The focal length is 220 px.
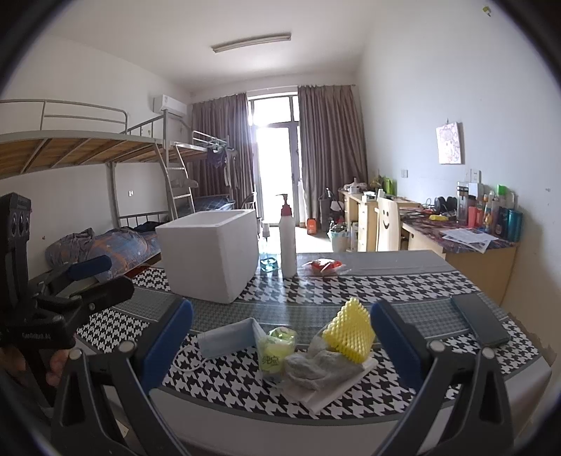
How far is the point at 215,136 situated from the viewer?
368.4 centimetres

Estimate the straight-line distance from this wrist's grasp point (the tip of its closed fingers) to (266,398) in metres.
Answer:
0.165

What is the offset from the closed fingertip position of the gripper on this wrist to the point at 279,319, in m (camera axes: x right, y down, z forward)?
(-0.003, 0.102, 0.225)

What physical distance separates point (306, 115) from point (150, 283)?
382.5 cm

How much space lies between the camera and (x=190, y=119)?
11.732 ft

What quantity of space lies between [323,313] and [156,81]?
410.0 centimetres

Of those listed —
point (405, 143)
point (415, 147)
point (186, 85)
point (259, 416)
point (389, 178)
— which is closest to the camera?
point (259, 416)

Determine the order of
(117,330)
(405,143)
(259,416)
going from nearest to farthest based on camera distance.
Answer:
(259,416)
(117,330)
(405,143)

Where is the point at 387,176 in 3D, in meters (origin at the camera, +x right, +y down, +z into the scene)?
(1.420, -0.831, 2.521)

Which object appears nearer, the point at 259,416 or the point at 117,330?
the point at 259,416

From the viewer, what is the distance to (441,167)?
4.134 feet

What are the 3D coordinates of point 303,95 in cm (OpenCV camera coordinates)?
(40.7, -263.5, 330.0)

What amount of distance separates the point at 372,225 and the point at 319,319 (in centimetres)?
167.2

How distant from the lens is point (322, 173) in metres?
3.656

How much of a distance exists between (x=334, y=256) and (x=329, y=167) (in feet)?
11.006

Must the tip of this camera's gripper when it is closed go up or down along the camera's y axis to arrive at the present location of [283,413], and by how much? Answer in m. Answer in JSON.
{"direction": "down", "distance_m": 0.154}

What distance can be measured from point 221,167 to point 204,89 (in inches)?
71.51

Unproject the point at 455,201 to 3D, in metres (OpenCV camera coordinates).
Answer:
(1.115, -0.241, 1.026)

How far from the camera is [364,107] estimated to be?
9.901ft

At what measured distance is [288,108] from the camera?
11.766 ft

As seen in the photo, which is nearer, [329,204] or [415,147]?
[415,147]

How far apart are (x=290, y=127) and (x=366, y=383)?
13.620ft

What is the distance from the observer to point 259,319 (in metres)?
0.359

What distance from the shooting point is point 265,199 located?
410.1 cm

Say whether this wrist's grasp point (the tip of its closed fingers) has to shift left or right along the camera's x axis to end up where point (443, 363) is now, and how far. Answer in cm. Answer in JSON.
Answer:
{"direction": "right", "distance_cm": 5.7}

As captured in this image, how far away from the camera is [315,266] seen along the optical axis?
52.4 cm

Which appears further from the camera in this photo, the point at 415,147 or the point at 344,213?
the point at 344,213
